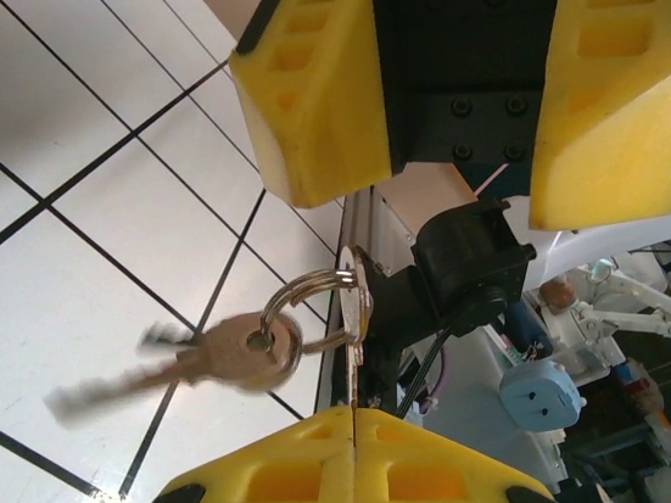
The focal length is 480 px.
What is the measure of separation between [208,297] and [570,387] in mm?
529

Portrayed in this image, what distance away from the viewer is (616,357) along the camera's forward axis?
2.227 ft

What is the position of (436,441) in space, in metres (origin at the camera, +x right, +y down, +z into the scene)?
(0.016, 0.031, 0.076)

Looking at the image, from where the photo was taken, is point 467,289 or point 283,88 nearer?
point 283,88

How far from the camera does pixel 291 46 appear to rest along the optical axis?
104 mm

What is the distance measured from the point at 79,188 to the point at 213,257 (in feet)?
0.30

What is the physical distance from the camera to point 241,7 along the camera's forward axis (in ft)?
1.94

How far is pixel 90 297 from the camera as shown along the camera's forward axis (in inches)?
8.88

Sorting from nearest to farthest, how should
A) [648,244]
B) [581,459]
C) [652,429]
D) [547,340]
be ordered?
[648,244]
[547,340]
[652,429]
[581,459]

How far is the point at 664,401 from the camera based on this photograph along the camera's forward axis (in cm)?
318.3

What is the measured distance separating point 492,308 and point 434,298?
0.145 feet

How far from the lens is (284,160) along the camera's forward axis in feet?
0.29

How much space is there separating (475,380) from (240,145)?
0.42 m

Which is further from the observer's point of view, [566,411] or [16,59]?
[566,411]

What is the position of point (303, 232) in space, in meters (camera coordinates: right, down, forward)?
(-0.029, -0.018, 0.442)

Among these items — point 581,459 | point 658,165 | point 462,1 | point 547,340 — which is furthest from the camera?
point 581,459

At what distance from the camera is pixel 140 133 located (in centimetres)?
32.2

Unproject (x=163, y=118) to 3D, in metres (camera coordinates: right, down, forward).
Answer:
(-0.125, -0.097, 0.354)

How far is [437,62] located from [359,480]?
120 mm

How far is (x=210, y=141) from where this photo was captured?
1.280 feet

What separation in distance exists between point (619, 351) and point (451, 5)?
0.70 metres

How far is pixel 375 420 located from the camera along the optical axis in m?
0.08

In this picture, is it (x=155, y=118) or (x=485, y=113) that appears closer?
(x=485, y=113)
